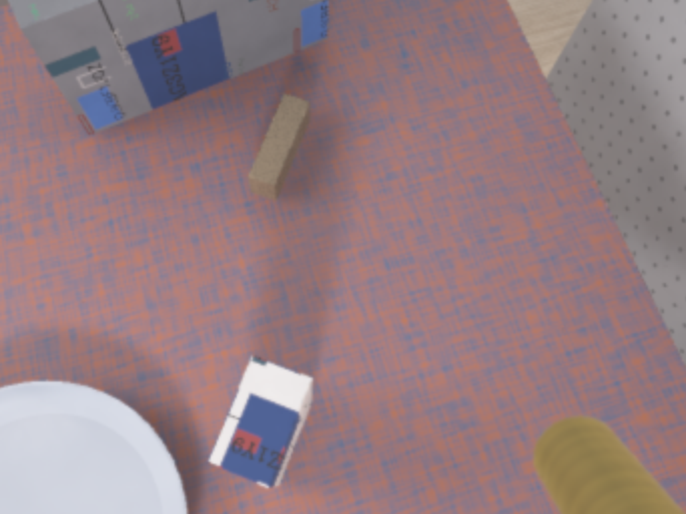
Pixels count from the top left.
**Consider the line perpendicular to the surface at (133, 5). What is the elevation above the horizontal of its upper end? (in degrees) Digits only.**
0

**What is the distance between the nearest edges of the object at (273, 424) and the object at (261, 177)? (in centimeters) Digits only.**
13.5

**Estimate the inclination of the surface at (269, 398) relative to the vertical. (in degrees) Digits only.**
90

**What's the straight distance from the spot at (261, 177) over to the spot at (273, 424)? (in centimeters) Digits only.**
19.4

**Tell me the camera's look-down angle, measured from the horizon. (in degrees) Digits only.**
69

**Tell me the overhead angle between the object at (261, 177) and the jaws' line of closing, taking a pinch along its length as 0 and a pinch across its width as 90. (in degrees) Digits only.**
70

